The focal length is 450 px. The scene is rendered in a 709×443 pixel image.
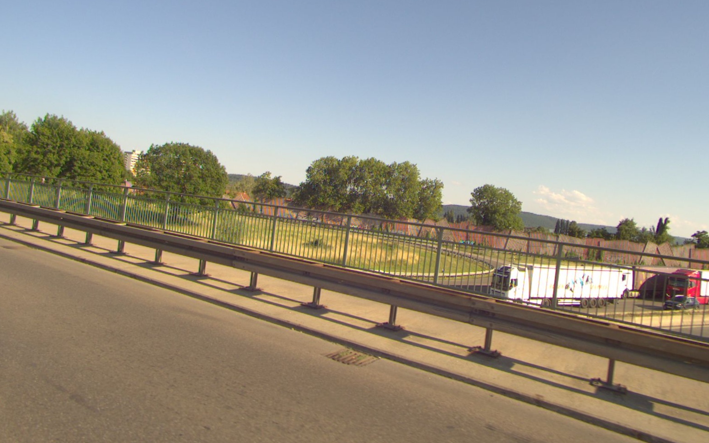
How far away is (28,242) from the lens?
1034 cm

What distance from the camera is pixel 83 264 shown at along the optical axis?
28.5ft

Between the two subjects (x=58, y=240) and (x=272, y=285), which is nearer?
(x=272, y=285)

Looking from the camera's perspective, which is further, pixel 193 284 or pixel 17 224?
pixel 17 224

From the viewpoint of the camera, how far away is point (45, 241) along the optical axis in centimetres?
1068

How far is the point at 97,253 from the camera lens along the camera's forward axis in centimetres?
970

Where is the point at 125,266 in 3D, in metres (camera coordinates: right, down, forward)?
(-4.31, 0.82, 8.63)

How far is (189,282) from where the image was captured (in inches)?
308

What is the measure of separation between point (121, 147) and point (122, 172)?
4.38m

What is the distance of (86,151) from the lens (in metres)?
75.3

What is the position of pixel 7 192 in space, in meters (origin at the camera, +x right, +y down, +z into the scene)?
(-15.70, -1.28, 20.96)

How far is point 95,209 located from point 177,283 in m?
11.3

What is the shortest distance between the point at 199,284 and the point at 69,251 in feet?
12.8

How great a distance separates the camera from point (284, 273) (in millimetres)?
6851

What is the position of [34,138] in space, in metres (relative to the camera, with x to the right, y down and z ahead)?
(-51.65, -12.83, 74.57)

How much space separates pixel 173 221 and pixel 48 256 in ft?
16.4

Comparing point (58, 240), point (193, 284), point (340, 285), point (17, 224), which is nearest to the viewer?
point (340, 285)

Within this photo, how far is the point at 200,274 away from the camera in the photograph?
8.32 metres

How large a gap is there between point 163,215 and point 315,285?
997 centimetres

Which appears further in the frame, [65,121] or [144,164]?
[144,164]

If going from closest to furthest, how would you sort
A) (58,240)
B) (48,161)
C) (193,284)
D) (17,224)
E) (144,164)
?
(193,284) → (58,240) → (17,224) → (48,161) → (144,164)

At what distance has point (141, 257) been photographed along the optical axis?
393 inches

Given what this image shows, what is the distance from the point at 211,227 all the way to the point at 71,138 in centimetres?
7329
